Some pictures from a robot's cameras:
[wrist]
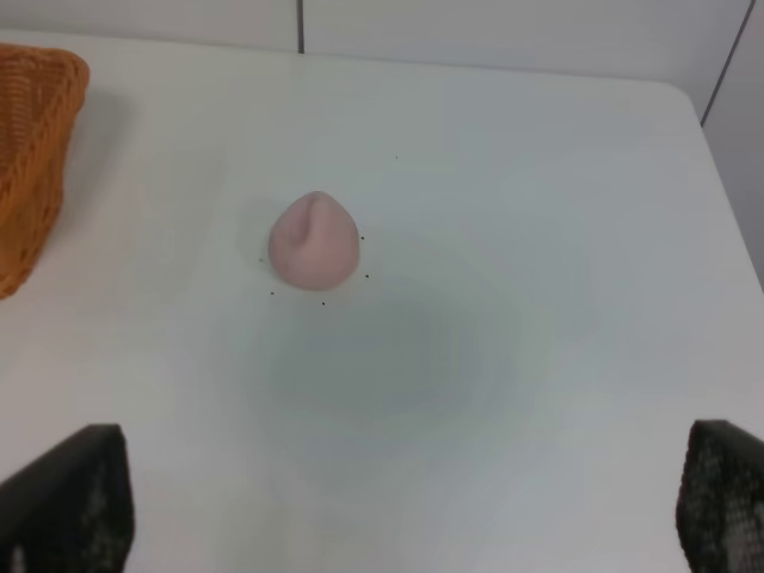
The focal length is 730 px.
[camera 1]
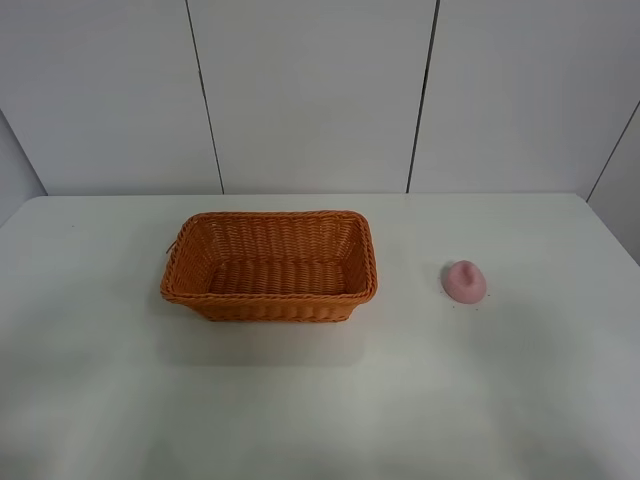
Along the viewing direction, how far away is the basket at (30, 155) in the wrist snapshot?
45.0 centimetres
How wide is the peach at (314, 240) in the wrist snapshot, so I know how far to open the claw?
6.4 centimetres
